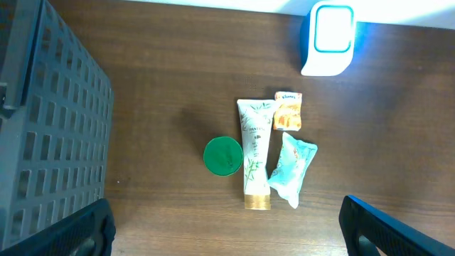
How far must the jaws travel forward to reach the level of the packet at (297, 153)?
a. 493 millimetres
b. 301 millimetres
b
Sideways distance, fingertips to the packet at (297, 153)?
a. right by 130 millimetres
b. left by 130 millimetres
a
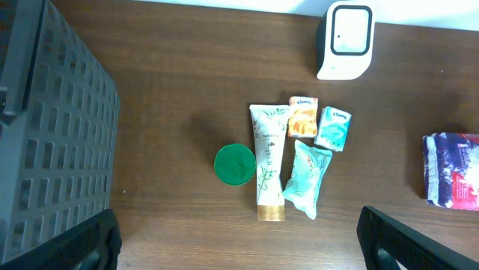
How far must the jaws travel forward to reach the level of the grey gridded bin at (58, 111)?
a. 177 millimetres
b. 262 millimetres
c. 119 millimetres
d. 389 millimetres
a
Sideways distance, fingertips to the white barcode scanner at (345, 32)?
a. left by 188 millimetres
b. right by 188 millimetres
b
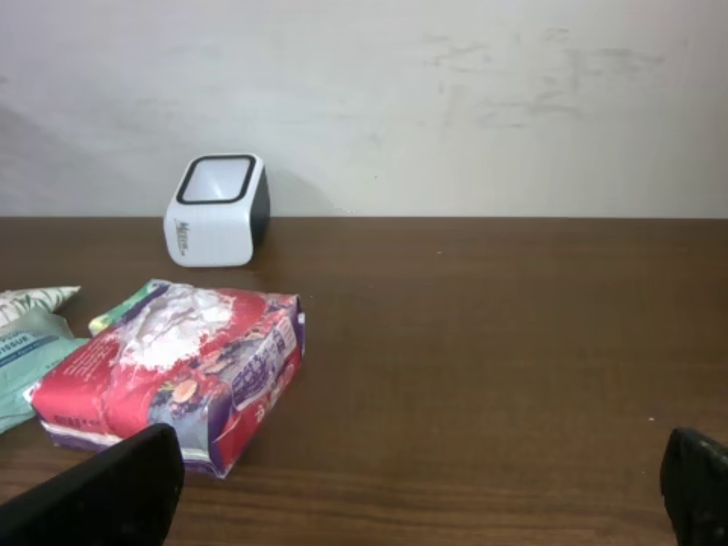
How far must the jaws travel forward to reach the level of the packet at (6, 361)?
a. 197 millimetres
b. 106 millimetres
a
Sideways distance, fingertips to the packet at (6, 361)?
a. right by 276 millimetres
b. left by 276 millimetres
b
